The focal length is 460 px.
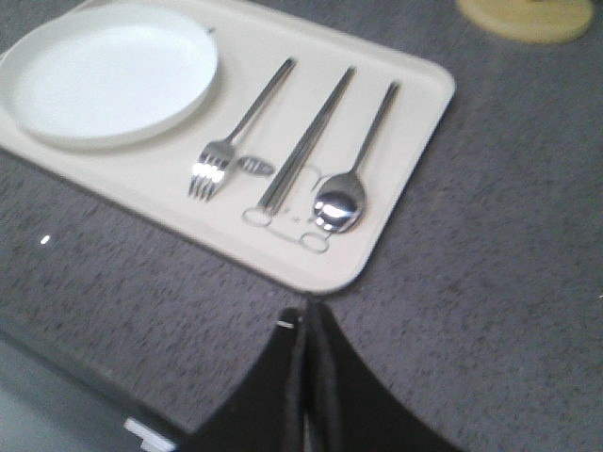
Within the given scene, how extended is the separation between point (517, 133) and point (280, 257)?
242 mm

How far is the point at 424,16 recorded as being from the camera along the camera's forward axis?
51.9cm

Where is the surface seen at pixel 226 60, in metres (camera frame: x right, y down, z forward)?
(-0.069, -0.149, 0.449)

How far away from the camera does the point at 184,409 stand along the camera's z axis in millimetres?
254

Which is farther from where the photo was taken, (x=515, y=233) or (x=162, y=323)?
(x=515, y=233)

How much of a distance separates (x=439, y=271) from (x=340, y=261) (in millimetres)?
67

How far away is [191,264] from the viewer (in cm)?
31.0

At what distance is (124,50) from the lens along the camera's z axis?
0.449 meters

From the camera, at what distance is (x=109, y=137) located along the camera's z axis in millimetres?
359

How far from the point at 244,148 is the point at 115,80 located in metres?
0.145

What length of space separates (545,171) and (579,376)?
168 mm

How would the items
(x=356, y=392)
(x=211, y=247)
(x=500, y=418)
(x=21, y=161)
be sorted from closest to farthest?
(x=356, y=392) < (x=500, y=418) < (x=211, y=247) < (x=21, y=161)

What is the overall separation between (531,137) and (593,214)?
0.086m

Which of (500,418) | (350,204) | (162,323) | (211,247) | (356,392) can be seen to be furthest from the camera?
(350,204)

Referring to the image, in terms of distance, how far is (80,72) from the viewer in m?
0.426

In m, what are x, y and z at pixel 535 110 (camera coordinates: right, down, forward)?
(0.215, -0.095, 0.425)

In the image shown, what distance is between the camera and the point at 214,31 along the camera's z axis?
0.477 meters

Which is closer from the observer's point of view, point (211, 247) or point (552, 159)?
point (211, 247)

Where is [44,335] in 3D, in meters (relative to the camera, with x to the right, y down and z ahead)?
(-0.151, 0.072, 0.278)

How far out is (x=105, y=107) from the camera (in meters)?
0.401

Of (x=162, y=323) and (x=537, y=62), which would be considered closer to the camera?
(x=162, y=323)

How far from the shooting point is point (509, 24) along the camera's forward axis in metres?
0.495
